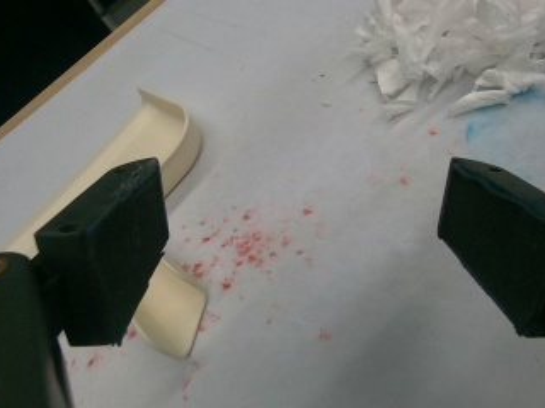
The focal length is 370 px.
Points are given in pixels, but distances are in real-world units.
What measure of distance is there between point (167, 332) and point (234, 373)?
0.117 feet

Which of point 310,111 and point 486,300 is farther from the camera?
point 310,111

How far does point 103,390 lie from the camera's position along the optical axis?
170 millimetres

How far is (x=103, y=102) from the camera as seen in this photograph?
1.072 feet

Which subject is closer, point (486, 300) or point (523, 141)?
point (486, 300)

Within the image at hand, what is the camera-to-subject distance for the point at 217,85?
0.266 metres

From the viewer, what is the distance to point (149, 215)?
0.309ft

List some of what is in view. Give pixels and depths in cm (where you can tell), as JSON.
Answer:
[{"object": "dustpan", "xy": [171, 143]}, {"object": "faint blue stain", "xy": [528, 135], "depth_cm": 15.0}]

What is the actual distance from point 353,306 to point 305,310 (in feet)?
0.065

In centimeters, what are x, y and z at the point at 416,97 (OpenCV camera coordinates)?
(7.3, -5.4, 18.4)

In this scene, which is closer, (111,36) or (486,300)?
(486,300)

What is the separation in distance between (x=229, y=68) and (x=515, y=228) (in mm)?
237

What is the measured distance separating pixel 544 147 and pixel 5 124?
0.534 m

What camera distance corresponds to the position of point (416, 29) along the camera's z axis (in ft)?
0.621

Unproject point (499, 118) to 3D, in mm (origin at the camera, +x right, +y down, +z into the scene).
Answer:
(101, -38, 160)

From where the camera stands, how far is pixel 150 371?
165 millimetres

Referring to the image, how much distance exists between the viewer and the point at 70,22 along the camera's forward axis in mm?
1476

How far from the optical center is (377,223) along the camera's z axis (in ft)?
0.517
